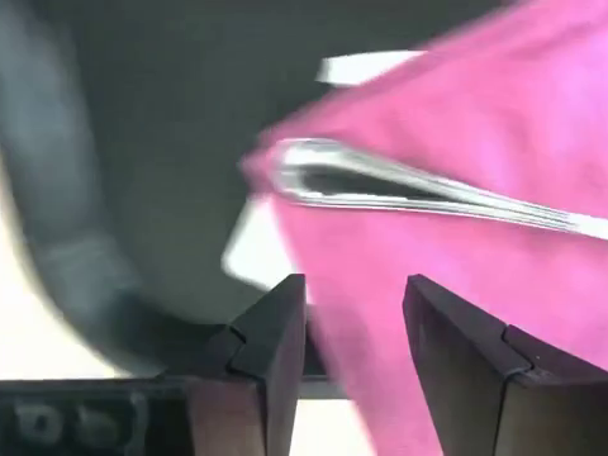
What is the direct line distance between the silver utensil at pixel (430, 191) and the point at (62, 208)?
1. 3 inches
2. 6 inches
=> 2.
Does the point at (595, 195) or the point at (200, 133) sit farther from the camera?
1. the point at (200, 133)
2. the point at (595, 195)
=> 1.
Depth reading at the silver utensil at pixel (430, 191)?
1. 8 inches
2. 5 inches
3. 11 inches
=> 2.
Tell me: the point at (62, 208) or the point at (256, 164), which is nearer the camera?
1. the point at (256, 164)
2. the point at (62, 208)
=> 1.
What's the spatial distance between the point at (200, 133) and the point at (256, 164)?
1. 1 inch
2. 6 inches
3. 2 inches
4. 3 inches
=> 1.
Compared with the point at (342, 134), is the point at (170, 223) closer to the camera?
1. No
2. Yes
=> 1.
